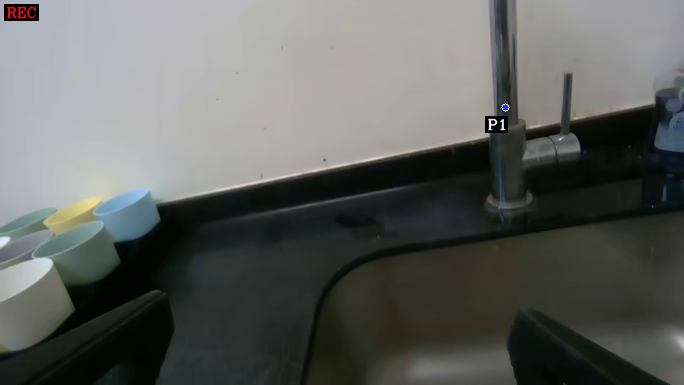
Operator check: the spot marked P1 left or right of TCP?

right

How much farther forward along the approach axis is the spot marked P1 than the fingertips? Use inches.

11.2

